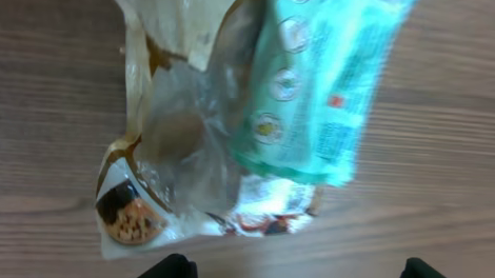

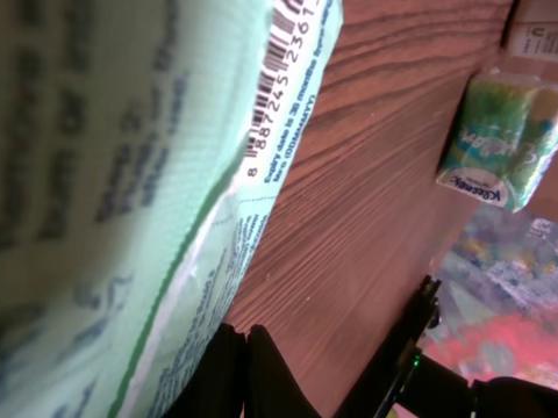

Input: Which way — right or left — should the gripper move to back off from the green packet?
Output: left
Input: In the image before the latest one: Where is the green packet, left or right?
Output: right
